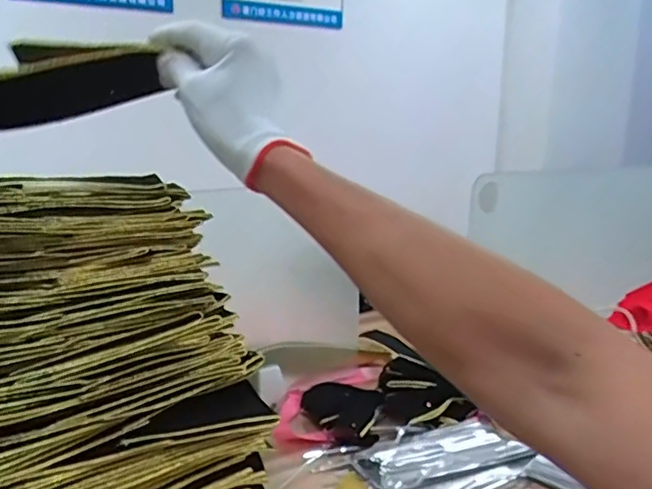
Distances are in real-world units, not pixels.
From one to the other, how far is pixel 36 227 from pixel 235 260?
0.640 m

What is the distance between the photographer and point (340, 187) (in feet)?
1.194

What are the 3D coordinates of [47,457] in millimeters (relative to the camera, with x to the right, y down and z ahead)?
(-169, 129, 353)

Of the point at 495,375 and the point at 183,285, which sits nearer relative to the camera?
the point at 495,375

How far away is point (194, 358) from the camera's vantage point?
1.440 ft

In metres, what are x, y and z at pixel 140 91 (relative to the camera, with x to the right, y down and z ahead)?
(-0.151, -0.124, 0.477)

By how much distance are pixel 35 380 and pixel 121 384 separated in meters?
0.057

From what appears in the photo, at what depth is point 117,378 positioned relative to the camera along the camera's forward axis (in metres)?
0.408

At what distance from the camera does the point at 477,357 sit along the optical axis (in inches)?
11.67

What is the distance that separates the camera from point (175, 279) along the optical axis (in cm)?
47.2

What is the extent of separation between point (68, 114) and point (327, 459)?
44.9 centimetres

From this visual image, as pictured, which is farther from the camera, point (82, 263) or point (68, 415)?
point (82, 263)

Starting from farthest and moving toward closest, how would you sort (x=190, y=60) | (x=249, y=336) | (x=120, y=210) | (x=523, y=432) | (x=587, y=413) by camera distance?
(x=249, y=336)
(x=120, y=210)
(x=190, y=60)
(x=523, y=432)
(x=587, y=413)

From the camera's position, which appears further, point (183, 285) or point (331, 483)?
point (331, 483)

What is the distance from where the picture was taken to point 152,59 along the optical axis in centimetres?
45.7

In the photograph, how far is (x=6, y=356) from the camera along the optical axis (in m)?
0.402

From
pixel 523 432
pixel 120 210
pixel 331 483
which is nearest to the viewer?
pixel 523 432

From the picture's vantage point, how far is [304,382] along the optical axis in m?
0.865

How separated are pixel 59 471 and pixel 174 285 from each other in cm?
16.2

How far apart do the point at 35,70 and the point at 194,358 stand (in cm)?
25.1

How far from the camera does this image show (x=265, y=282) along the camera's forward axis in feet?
3.642

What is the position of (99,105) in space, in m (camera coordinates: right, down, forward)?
(-0.189, -0.116, 0.487)

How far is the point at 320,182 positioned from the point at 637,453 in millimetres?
218
